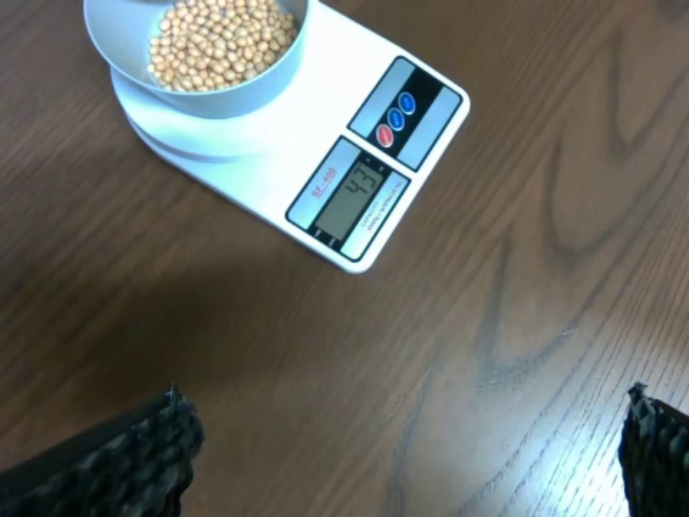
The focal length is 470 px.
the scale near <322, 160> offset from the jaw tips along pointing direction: 22.8 centimetres
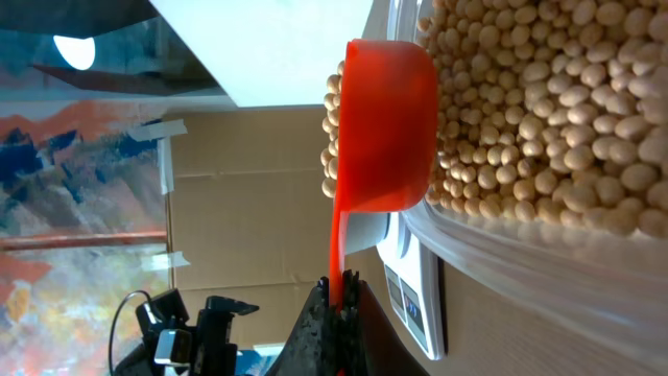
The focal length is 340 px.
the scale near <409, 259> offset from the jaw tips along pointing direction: 19.7 centimetres
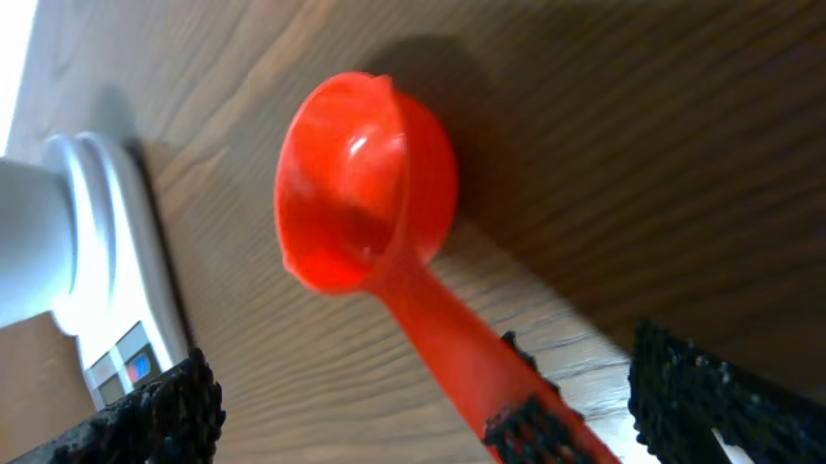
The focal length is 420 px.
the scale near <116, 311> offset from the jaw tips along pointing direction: 15.4 centimetres
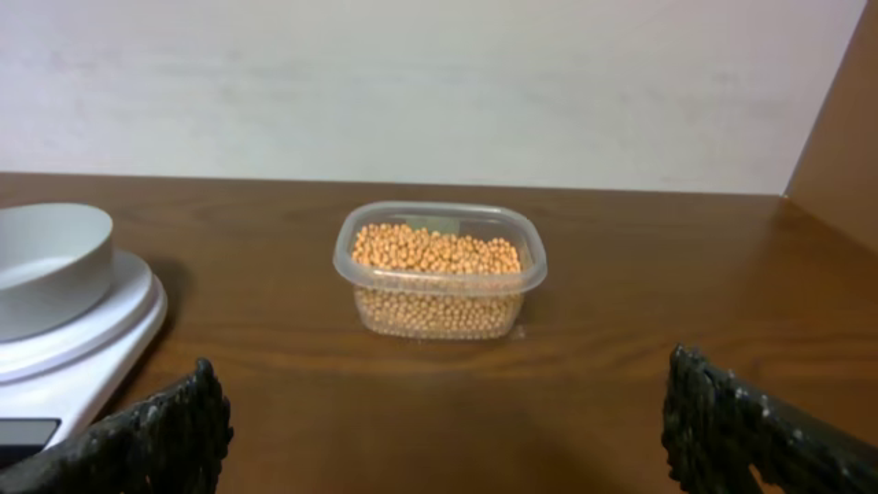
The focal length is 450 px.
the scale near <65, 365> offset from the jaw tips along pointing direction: 15.1 centimetres
